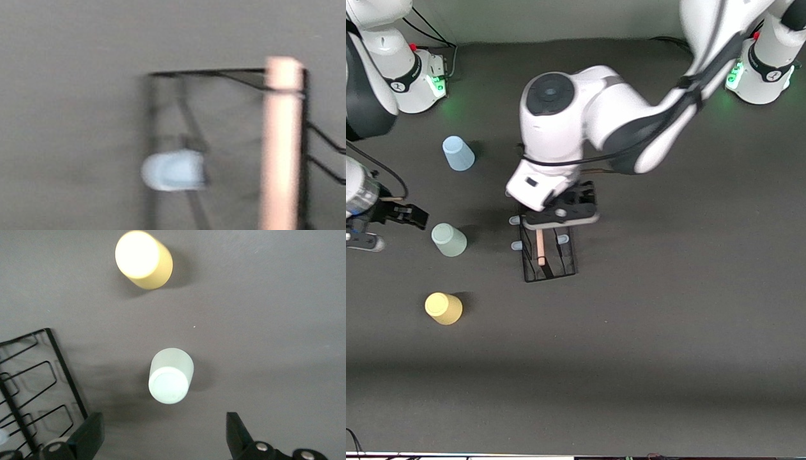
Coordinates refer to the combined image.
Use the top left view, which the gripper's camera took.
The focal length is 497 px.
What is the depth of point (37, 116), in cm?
40.5
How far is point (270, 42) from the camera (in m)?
0.414
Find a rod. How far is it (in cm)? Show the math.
Location: (277, 218)
Endpoints: (260, 225), (295, 227)
Span in pixels = √((295 - 260)² + (227 - 225)²) = 35 px
Actual span ≈ 1.6 cm
Depth = focal length × actual span / span in pixels = 497 × 1.6 / 35 = 22.7 cm
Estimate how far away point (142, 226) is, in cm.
41.7
